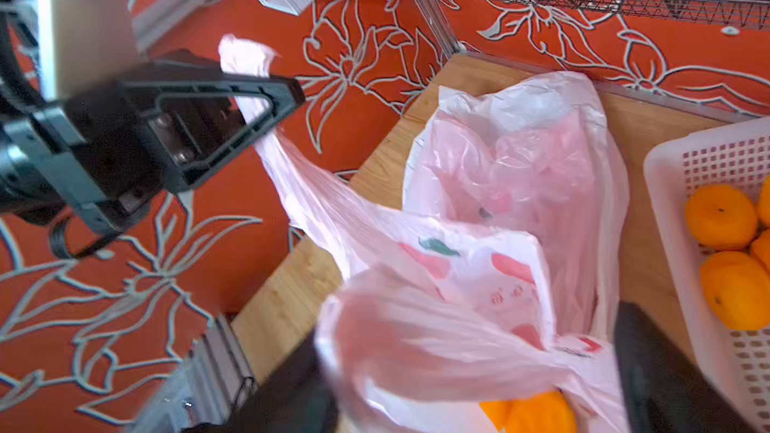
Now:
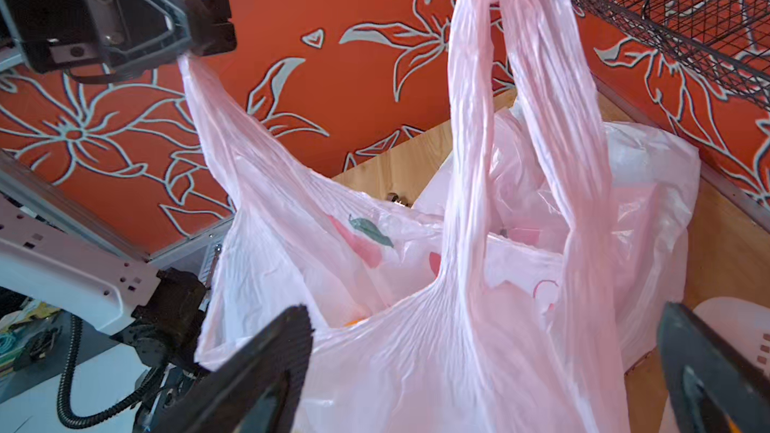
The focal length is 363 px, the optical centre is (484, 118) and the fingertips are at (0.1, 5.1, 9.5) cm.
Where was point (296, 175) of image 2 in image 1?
[366, 214]
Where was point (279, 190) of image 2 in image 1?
[356, 234]
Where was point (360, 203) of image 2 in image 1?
[426, 225]
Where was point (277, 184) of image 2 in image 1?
[351, 230]
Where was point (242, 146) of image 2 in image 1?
[319, 201]
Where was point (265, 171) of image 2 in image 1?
[339, 221]
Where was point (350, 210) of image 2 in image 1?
[418, 234]
